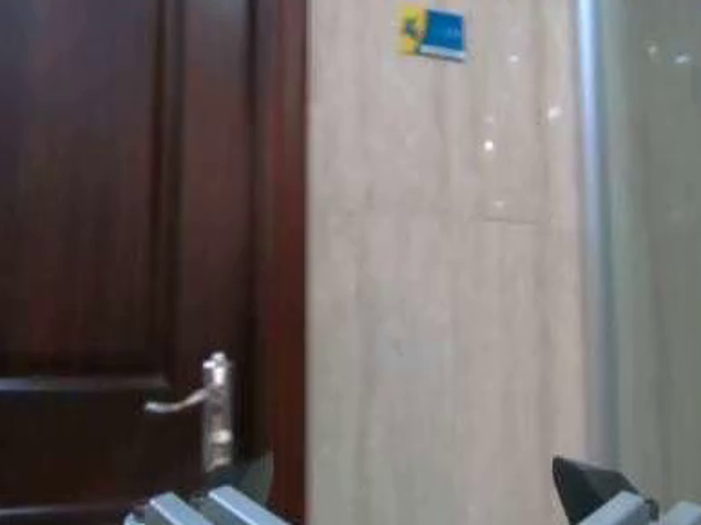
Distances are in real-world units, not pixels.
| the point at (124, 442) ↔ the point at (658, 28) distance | 993 mm |
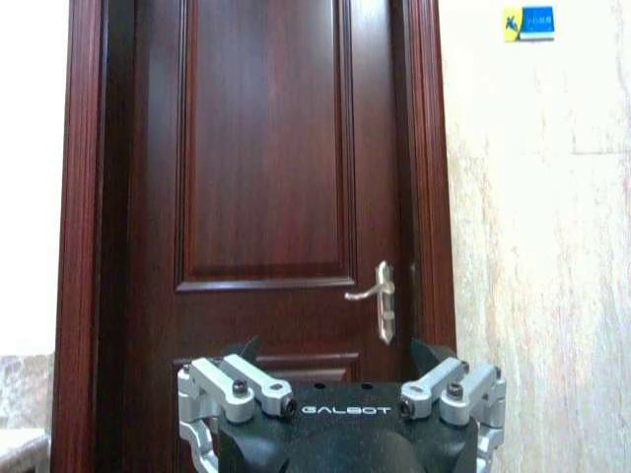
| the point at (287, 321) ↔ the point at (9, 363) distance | 573 mm |
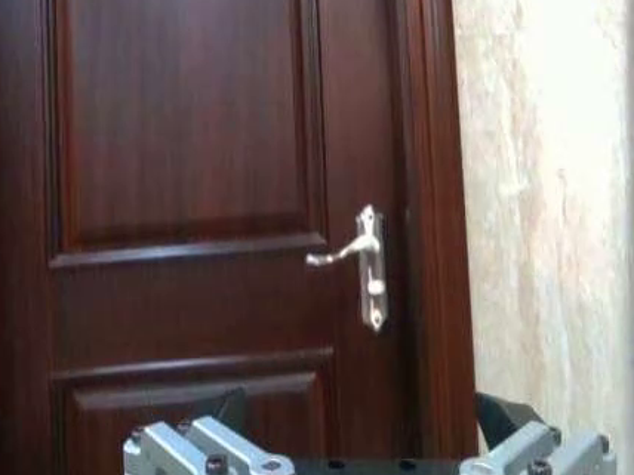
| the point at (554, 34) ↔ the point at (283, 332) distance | 529 mm |
